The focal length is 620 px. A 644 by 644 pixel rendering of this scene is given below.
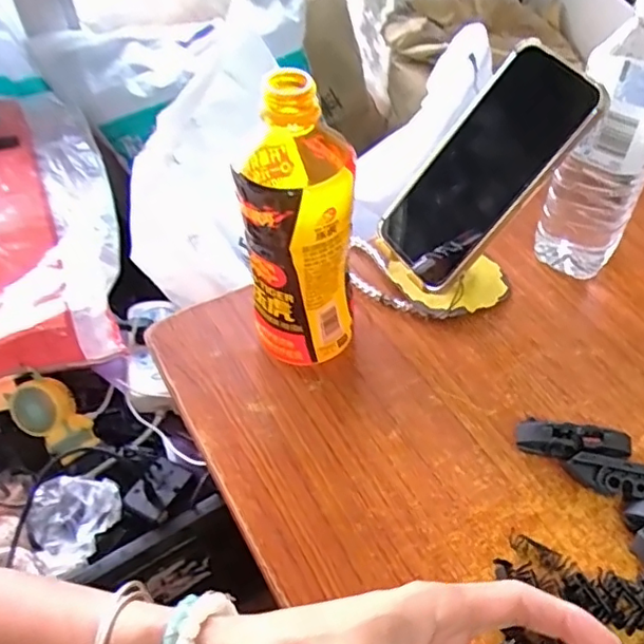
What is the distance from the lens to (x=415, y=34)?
1.168 meters

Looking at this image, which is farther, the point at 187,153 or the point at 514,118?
the point at 187,153

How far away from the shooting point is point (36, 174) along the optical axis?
92.9 centimetres

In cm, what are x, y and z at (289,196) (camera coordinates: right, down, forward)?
(-1.6, -6.7, 34.5)

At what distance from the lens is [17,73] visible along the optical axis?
1.031 metres

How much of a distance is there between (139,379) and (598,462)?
61.0 centimetres

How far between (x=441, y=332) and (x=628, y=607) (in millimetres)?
224

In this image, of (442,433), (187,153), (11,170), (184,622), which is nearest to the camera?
(184,622)

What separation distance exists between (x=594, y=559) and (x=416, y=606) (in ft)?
0.569

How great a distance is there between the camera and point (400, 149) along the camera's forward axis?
0.678 meters

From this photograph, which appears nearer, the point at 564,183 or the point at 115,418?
the point at 564,183

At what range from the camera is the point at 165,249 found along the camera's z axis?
581 mm

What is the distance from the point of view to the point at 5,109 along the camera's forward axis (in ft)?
3.067

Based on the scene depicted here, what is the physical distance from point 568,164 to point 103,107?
0.747 m

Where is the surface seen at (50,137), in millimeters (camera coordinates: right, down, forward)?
(-386, -261, 961)

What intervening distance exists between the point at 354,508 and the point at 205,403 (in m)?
0.130

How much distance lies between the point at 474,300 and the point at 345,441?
158mm

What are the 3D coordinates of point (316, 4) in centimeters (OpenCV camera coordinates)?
(-0.7, -60.7, 126.0)

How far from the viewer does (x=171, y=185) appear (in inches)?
29.75

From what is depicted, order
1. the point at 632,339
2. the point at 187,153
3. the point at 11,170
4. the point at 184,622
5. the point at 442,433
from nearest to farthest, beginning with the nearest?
1. the point at 184,622
2. the point at 442,433
3. the point at 632,339
4. the point at 187,153
5. the point at 11,170

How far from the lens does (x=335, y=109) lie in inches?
54.02

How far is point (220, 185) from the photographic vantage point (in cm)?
81.2

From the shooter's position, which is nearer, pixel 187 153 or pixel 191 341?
pixel 191 341
